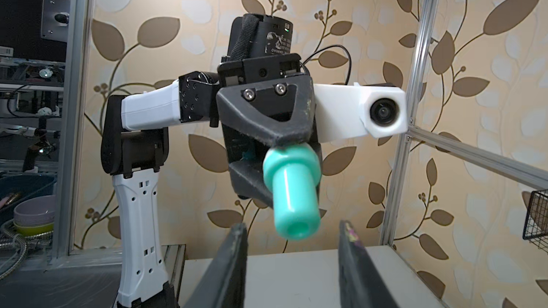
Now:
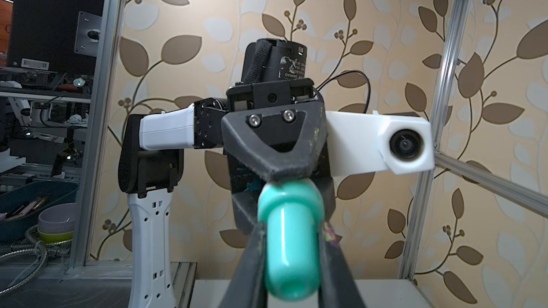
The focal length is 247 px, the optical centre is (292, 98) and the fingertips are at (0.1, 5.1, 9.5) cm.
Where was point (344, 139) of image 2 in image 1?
[329, 110]
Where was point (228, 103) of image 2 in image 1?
[218, 78]
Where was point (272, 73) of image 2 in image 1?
[259, 48]
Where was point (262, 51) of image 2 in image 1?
[249, 25]
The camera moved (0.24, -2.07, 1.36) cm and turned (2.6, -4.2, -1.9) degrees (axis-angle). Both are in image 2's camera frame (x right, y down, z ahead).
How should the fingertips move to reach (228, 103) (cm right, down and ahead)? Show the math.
Match in image 1: (218, 78)
Lens distortion: small, but non-square pixels can throw off triangulation
Depth by eye ≈ 19.5 cm
Right of the camera = (x - centre x) × depth / focal length = (228 - 292) × 19.5 / 247 = -5.1 cm
Down from the camera = (y - centre y) × depth / focal length = (103 - 98) × 19.5 / 247 = 0.4 cm
From the fingertips = (right, down, depth) - fingertips = (-5.1, 0.4, 19.5) - (0.1, 5.1, 9.5) = (-5.2, -4.7, 10.0) cm
Is that point where the fingertips would close? no
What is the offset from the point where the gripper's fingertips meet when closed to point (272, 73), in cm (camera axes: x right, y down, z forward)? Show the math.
Match in image 1: (259, 48)
Lens distortion: small, but non-square pixels can throw off triangulation
Depth by eye ≈ 25.5 cm
Right of the camera ≈ -2.1 cm
Down from the camera ≈ -2.4 cm
From the fingertips = (right, down, depth) - fingertips = (-2.1, -2.4, 25.5) - (0.1, 5.1, 9.5) = (-2.2, -7.5, 16.0) cm
Is that point where the fingertips would close? no
